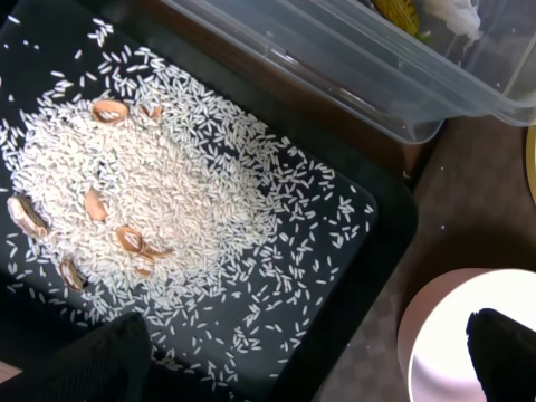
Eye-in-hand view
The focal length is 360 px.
Is my end effector aligned on the black tray at (x=382, y=239) inside 1 inch? Yes or no?
no
